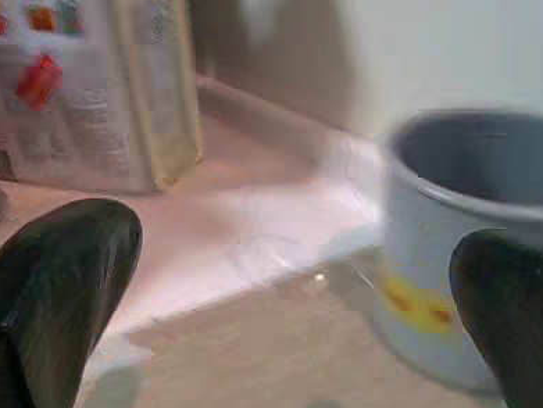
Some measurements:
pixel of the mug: (424, 249)
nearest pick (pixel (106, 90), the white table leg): not visible
